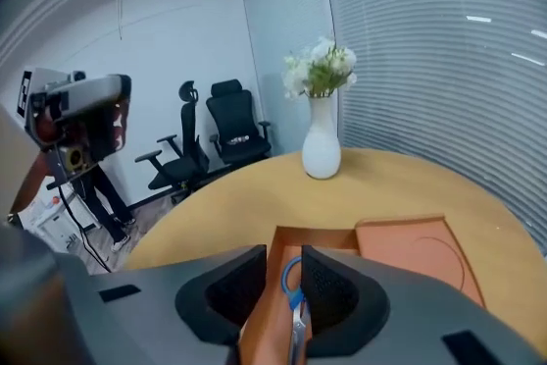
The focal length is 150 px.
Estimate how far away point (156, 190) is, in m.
1.564
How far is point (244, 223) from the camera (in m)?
0.289
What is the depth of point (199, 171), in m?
1.223
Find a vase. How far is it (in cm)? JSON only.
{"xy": [321, 149], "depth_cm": 34.1}
